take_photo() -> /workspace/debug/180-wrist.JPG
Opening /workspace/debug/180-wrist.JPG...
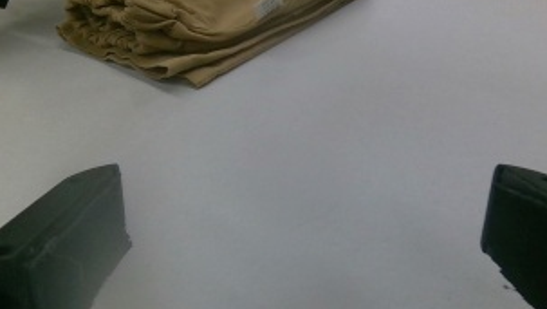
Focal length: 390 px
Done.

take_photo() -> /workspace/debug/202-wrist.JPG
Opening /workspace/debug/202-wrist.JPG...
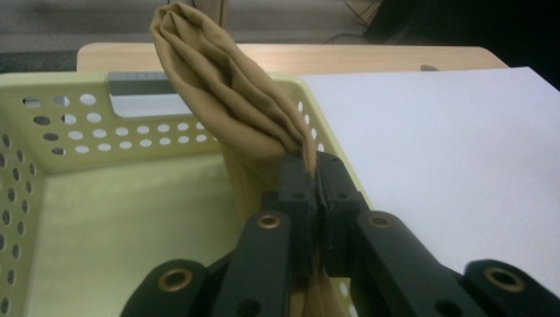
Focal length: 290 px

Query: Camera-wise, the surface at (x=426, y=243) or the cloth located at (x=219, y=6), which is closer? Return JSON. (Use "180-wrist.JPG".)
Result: {"result": "surface at (x=426, y=243)"}
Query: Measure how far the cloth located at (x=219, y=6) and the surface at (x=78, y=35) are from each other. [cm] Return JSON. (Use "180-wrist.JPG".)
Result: {"result_cm": 10.6}
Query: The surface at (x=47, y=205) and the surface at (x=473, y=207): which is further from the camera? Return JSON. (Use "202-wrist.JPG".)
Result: {"result": "surface at (x=473, y=207)"}
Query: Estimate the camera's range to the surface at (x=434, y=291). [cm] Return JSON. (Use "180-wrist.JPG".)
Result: {"result_cm": 14.6}
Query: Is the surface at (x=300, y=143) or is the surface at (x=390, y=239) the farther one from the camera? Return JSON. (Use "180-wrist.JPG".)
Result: {"result": "surface at (x=300, y=143)"}
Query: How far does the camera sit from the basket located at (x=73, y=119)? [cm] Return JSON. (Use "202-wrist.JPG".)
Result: {"result_cm": 19.7}
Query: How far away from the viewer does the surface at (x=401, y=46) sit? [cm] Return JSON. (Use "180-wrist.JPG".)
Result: {"result_cm": 28.4}
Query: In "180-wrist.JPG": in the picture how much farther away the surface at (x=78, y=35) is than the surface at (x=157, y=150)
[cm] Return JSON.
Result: {"result_cm": 7.9}
